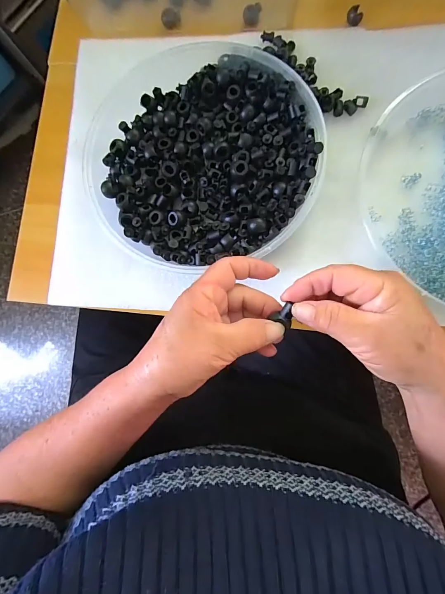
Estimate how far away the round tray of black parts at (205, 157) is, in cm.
30.7
